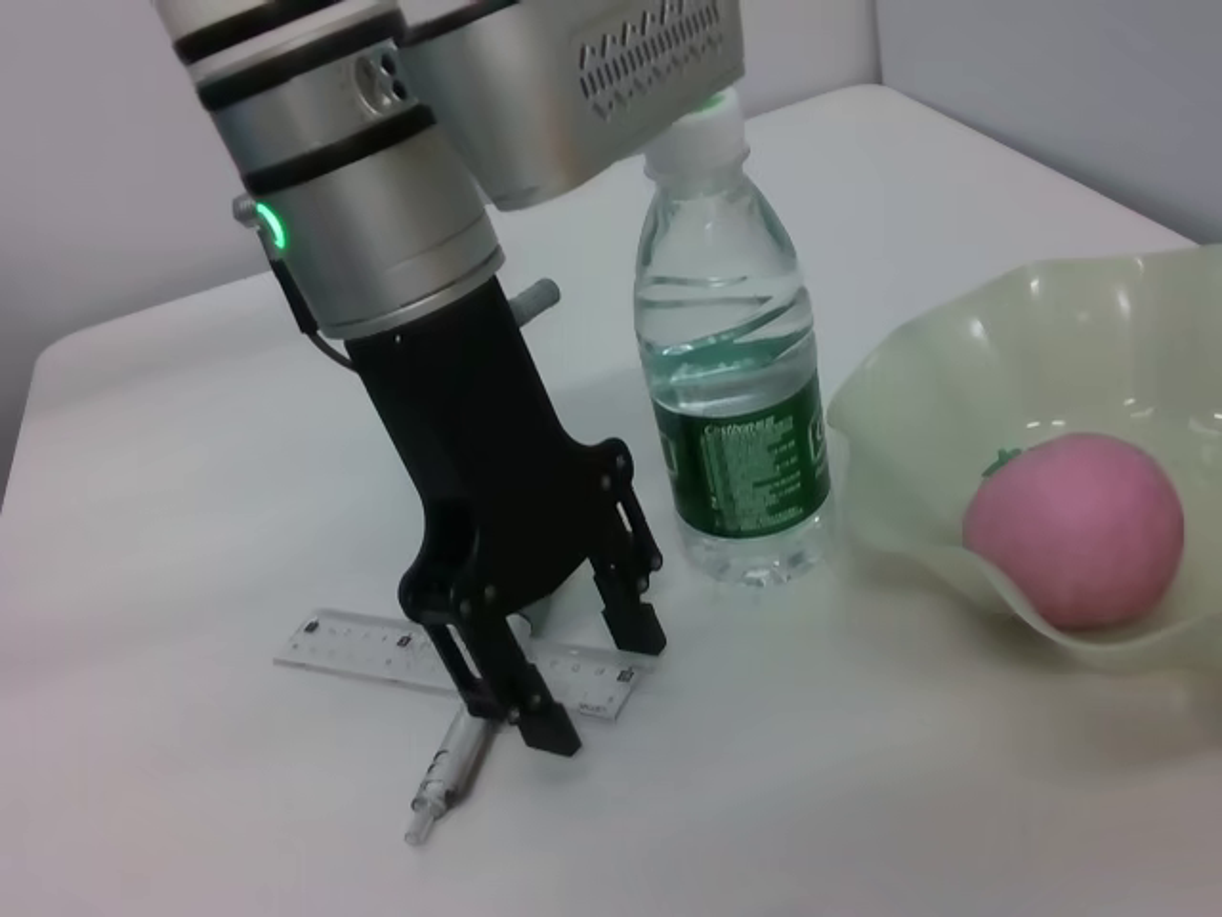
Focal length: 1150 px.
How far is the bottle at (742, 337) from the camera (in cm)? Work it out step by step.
Real size ≈ 5.8 cm
Endpoints: (642, 359), (812, 322)
Size in the image = √((812 - 642)² + (359 - 322)²) = 174 px
Distance from the camera = focal length × real size / size in the image = 1150 × 5.8 / 174 = 38.3 cm
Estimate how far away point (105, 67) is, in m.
0.699
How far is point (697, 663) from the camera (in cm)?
40.8
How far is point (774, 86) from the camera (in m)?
0.828
